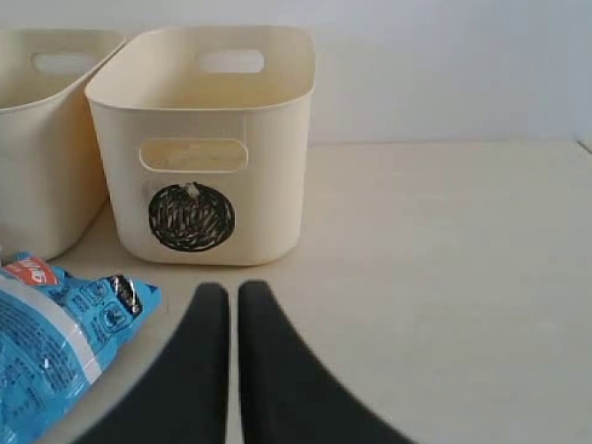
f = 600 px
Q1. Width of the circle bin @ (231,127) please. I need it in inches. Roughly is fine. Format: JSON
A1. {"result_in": 6}

